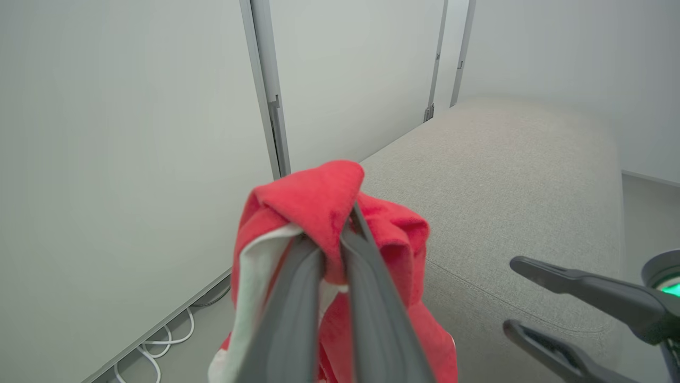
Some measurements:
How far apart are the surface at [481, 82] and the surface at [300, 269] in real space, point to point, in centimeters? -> 152.1 cm.
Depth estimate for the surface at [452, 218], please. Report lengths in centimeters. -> 45.3 cm.
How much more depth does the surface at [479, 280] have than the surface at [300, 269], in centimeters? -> 30.4 cm.
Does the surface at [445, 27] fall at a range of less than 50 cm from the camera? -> No.
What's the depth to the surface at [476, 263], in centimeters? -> 38.7 cm.
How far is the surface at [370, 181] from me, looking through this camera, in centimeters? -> 57.5 cm.
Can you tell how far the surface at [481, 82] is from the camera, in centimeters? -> 129.2 cm.
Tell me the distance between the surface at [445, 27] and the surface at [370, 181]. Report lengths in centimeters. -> 113.6 cm.
